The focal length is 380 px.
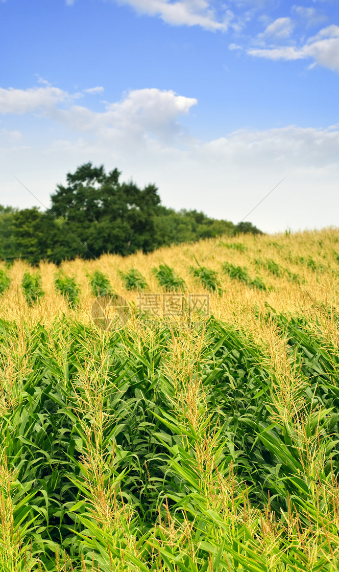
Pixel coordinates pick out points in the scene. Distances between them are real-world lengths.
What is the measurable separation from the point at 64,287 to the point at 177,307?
7.40 metres

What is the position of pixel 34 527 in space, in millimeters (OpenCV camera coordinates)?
(-881, 1582, 2380)

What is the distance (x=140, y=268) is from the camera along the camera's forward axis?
12358 mm

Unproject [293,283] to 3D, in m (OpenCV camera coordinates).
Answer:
(2.70, -0.03, 8.61)

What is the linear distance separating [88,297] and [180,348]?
415 centimetres

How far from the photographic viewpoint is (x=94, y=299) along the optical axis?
22.0ft

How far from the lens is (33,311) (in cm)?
549

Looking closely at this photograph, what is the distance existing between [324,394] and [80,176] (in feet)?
103

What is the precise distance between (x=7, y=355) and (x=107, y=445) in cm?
127

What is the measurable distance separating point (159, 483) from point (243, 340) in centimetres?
199

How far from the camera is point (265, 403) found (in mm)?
3056

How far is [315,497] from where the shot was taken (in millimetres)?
1953

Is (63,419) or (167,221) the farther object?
(167,221)

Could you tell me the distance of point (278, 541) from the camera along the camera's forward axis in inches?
64.1

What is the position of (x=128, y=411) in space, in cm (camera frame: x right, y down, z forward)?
(-38, 117, 349)

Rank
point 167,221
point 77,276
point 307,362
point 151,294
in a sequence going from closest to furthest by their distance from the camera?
point 307,362 < point 151,294 < point 77,276 < point 167,221

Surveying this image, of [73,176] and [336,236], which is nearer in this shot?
[336,236]

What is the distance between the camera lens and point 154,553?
225 cm

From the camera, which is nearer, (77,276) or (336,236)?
(77,276)

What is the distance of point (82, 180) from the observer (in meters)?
32.4

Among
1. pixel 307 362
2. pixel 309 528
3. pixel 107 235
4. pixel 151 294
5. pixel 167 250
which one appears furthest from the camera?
pixel 107 235

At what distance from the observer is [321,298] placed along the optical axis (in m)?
5.93

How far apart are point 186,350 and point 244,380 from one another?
133cm
